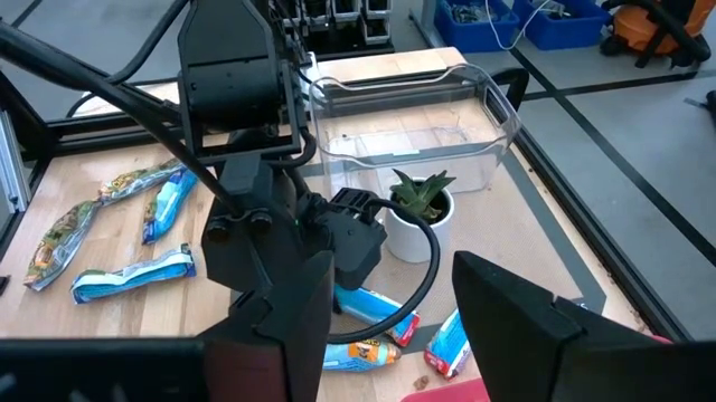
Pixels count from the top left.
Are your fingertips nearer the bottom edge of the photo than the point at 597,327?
no
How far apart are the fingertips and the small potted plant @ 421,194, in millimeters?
~298mm
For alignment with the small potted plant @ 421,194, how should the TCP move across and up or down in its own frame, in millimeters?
57mm right; 76mm down
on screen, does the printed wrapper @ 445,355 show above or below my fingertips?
below
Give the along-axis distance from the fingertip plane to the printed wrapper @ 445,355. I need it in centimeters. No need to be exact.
~18cm
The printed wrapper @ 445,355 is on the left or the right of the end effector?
right
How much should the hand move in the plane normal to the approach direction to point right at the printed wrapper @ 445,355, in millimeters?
73mm right; 207mm down
